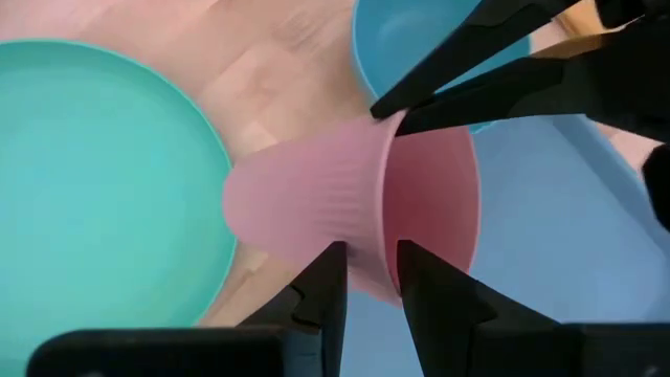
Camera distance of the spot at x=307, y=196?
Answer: 15 cm.
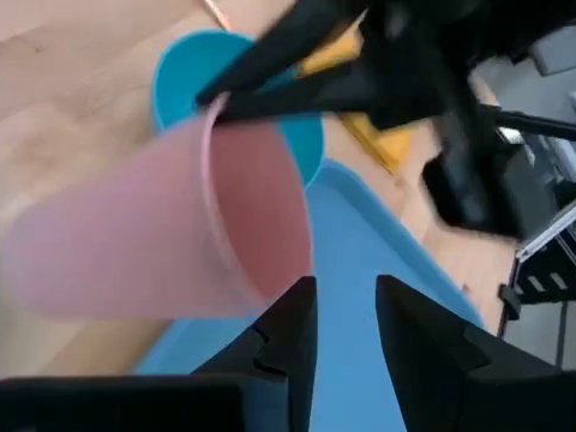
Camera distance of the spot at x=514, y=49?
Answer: 13 cm.
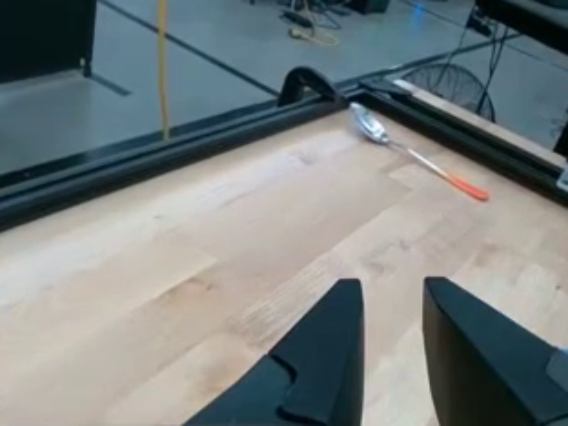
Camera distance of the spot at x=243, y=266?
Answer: 47 cm.
